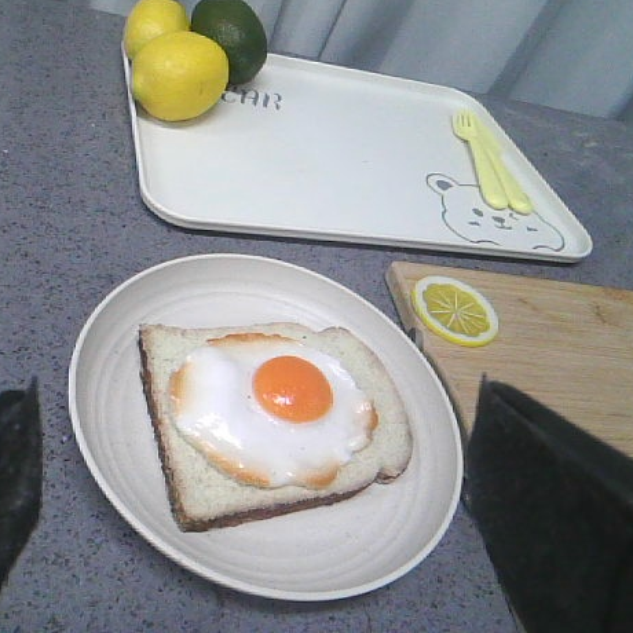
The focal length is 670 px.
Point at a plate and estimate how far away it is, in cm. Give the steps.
Location: (351, 546)
Endpoints: (92, 312), (437, 542)
Apparent size = sqrt((437 - 92)**2 + (542 - 312)**2) = 415 px
Real size ~ 19.3 cm
Depth = focal length * real size / apparent size = 670 * 19.3 / 415 = 31.2 cm
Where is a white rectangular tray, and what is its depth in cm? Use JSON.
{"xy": [317, 150], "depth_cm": 57.5}
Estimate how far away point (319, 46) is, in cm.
72.4
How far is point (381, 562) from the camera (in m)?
0.298
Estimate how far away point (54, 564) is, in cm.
27.2
